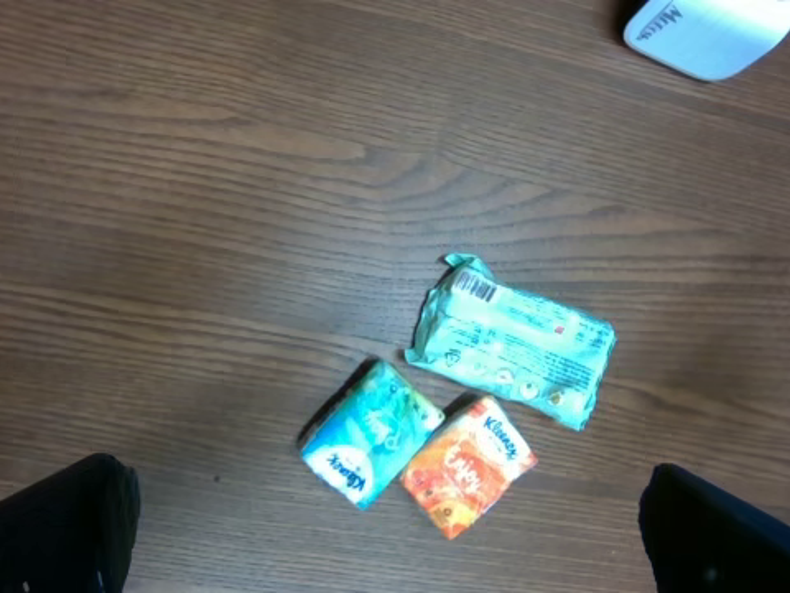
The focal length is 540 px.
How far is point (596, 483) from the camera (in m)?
0.36
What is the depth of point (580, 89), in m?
0.37
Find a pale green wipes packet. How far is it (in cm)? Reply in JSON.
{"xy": [504, 340], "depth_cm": 32.9}
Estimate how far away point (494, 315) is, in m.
0.33
